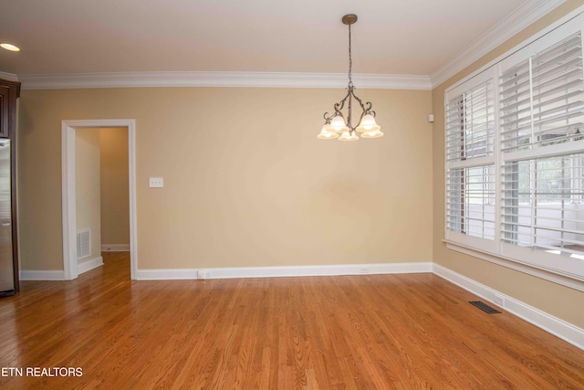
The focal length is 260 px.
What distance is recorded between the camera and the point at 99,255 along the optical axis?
437 centimetres

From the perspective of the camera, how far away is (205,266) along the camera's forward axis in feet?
11.8

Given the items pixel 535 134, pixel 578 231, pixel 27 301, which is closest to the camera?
pixel 578 231

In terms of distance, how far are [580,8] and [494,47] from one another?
80 cm

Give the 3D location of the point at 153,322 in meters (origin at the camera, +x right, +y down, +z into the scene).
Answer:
(-1.29, 1.19, 2.40)

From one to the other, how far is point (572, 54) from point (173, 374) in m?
3.76

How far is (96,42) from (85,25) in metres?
0.30

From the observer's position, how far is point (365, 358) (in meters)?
1.85

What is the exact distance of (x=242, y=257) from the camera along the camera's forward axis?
3621mm

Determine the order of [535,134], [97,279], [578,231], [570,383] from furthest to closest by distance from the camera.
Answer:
[97,279]
[535,134]
[578,231]
[570,383]

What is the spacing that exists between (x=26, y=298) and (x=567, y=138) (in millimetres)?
5562

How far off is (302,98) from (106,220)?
4806 mm

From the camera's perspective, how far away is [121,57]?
3.09 meters

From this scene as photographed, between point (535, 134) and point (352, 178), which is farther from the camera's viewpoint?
point (352, 178)

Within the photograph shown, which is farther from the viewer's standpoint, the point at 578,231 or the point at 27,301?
the point at 27,301

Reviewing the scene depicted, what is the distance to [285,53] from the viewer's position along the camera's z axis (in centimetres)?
302

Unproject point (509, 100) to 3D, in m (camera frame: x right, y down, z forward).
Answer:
(2.11, -0.92, 2.50)

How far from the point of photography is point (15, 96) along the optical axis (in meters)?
3.09

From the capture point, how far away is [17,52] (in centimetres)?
293

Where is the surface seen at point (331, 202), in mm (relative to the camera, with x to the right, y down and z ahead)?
(568, 104, 3678)

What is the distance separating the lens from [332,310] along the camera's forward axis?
261 cm

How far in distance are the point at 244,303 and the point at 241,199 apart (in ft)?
4.62

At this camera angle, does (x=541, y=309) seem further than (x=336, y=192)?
No
